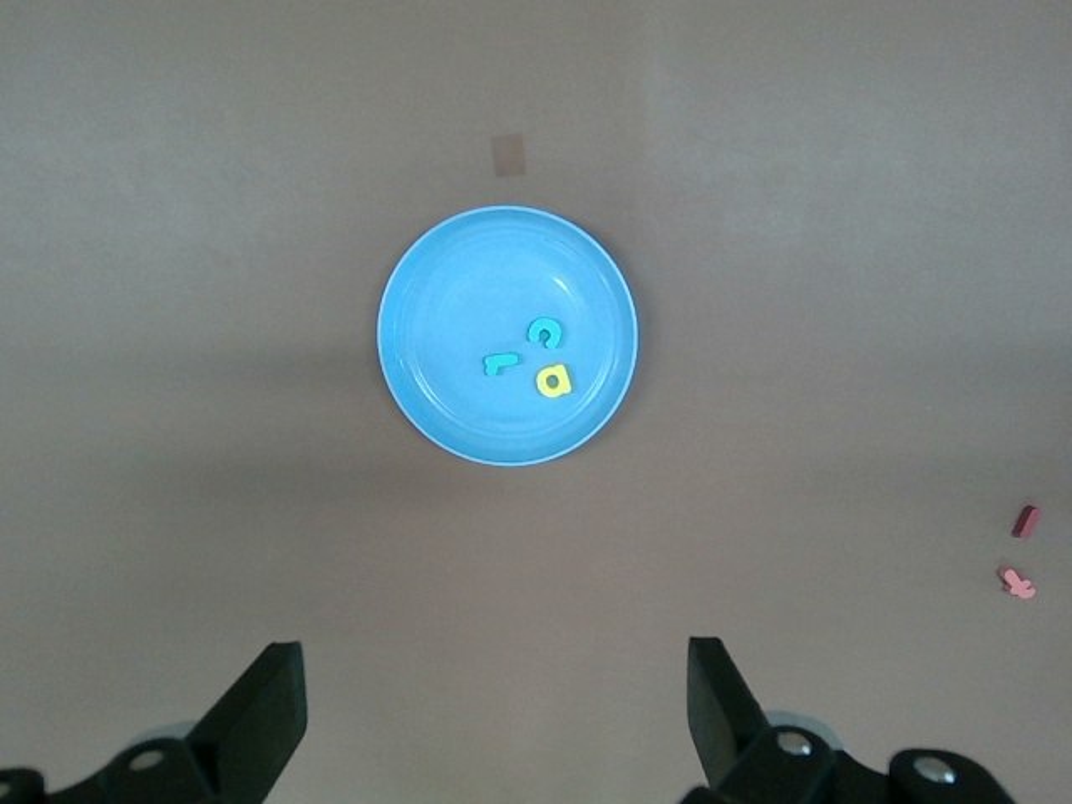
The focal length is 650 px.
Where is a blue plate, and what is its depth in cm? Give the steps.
Position in the image: (444, 320)
Endpoints: (377, 336), (639, 336)
Span in pixels = 639 − 377 = 262 px
Physical span ≈ 19.8 cm
Depth = focal length × physical span ÷ span in pixels = 650 × 19.8 ÷ 262 = 49.1 cm
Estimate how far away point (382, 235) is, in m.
0.50
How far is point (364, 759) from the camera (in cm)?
60.7
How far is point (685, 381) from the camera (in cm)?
51.9
